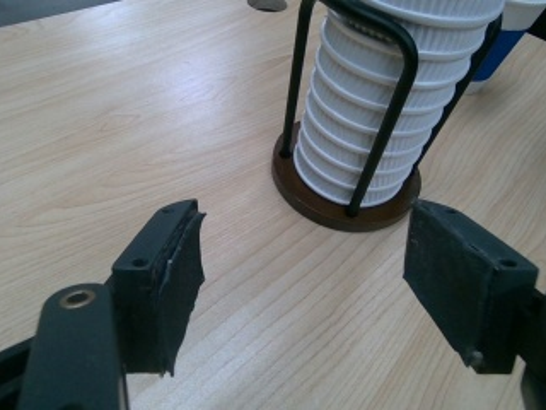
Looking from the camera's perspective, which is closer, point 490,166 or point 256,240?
point 256,240

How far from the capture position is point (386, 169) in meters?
0.218

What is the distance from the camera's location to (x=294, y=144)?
265 mm

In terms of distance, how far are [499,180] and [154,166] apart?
26.4cm

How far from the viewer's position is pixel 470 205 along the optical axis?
27.2 centimetres

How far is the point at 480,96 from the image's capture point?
1.212 ft

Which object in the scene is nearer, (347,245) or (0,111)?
(347,245)

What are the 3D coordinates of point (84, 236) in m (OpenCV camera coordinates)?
(-0.112, 0.019, 0.216)

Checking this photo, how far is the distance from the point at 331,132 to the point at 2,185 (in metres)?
0.210

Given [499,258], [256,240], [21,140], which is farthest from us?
[21,140]

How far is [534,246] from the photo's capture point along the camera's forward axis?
25.5 centimetres

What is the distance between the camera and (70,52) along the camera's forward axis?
33.2 cm

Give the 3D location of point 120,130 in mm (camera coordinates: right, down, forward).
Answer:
(-115, -56, 276)

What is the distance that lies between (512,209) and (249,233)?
7.73 inches

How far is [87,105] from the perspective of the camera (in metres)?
0.290

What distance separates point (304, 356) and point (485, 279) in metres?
0.137

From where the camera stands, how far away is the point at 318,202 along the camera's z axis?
24.1 centimetres

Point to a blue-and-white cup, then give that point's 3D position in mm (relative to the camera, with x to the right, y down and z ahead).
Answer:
[514, 33], at (207, -147, 319)
